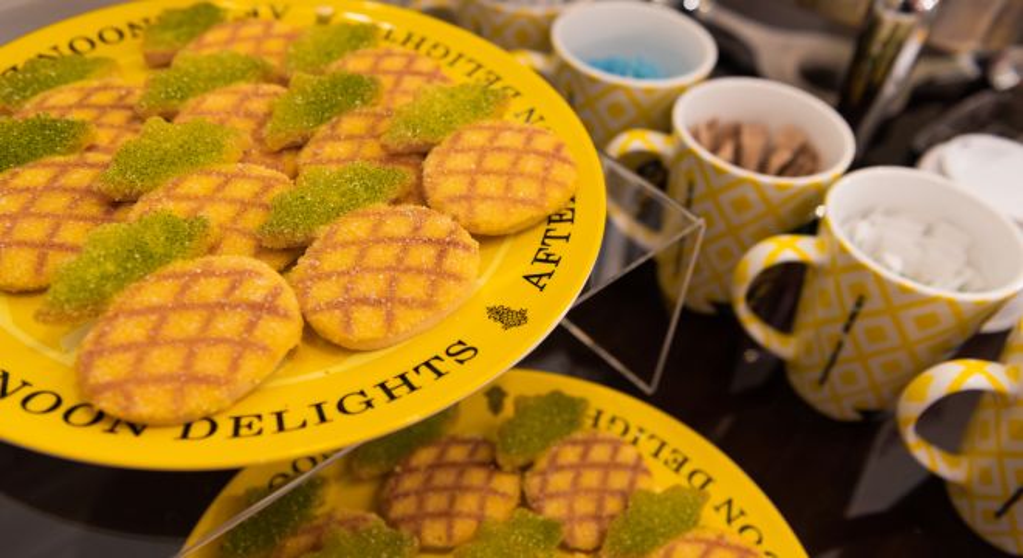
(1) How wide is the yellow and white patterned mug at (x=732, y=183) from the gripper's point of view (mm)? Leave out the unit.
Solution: 88
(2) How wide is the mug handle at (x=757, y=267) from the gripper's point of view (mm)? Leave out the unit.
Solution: 36
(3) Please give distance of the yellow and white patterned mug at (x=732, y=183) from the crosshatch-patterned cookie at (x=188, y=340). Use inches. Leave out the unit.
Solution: 9.5
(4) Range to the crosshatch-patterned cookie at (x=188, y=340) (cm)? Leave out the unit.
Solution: 34.3
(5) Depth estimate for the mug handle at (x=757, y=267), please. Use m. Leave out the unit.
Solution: 0.467
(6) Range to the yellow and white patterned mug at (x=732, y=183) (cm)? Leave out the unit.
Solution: 48.1
